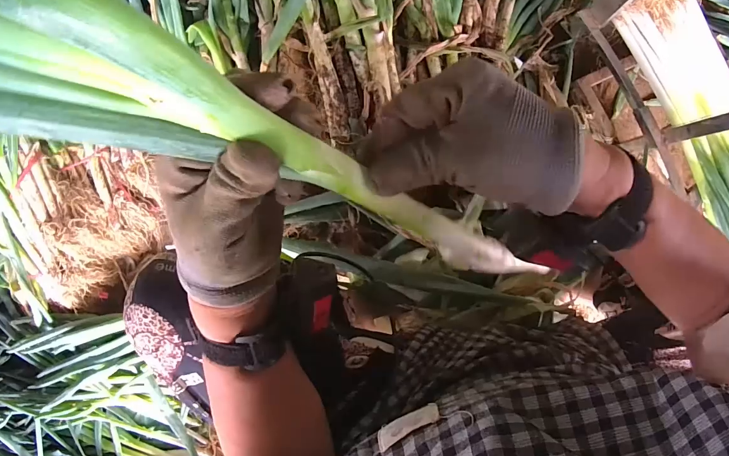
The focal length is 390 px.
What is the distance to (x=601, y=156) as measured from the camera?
181 millimetres

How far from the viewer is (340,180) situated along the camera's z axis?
19.1 cm

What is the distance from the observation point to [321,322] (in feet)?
0.945

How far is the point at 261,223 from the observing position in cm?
20.5

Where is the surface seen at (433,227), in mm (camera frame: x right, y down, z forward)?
(46, 0, 258)

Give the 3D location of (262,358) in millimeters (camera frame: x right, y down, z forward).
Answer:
(-70, 87, 246)

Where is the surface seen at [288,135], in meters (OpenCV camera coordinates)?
(-0.033, -0.040, 0.163)

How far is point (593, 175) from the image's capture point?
181mm

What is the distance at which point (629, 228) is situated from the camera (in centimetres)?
19.6

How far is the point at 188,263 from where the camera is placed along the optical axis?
7.64 inches

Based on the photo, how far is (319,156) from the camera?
17.8 cm

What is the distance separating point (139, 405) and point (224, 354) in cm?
74.3

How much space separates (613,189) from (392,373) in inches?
11.23

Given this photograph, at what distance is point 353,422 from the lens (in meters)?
0.348
